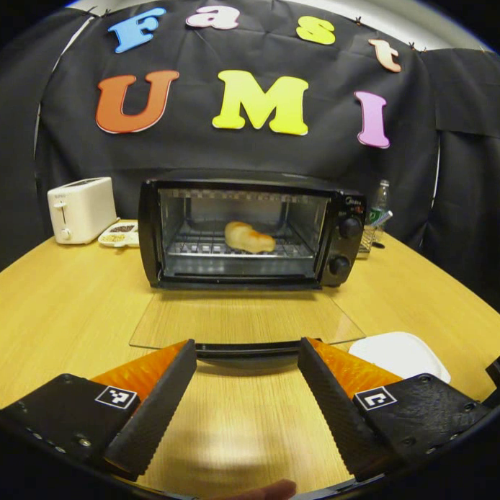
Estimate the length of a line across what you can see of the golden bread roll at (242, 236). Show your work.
Real size ≈ 8.3 cm
Opposite edges: (224, 231), (274, 246)
Size in the image = sqrt((274 - 224)^2 + (246 - 231)^2) = 52 px
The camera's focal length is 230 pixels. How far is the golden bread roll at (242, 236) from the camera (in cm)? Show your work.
Distance = focal length * real size / size in the image = 230 * 8.3 / 52 = 36.7 cm
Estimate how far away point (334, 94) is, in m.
0.674
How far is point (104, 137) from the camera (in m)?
0.596
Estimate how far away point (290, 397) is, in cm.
17.8
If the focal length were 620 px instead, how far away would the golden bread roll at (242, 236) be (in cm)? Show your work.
Distance = focal length * real size / size in the image = 620 * 8.3 / 52 = 99.0 cm
